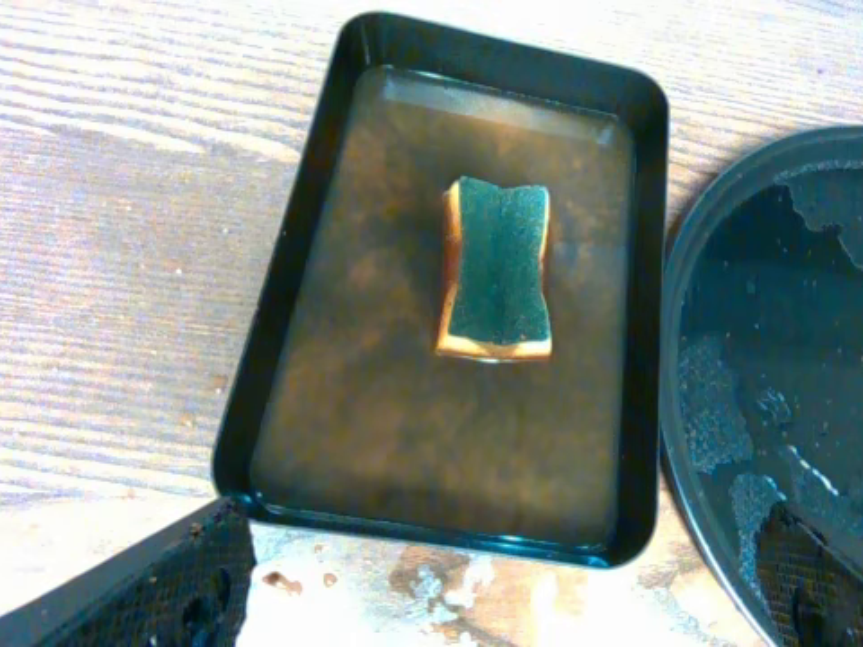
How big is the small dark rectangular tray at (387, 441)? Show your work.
Actual size ≈ 26.5 cm
Opposite edges: (427, 541), (494, 41)
Apparent size = √((494 - 427)² + (541 - 41)²) = 504 px
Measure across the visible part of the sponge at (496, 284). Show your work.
Actual size ≈ 9.0 cm
Opposite edges: (492, 361), (502, 188)
Apparent size = √((502 - 492)² + (361 - 188)²) = 173 px
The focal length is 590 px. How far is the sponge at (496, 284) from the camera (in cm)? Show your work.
Distance = focal length × actual size / apparent size = 590 × 9.0 / 173 = 30.7 cm
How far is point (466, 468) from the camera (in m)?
0.28
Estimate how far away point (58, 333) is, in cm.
27.2
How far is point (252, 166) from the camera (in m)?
0.32
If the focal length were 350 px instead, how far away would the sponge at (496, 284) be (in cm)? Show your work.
Distance = focal length × actual size / apparent size = 350 × 9.0 / 173 = 18.2 cm
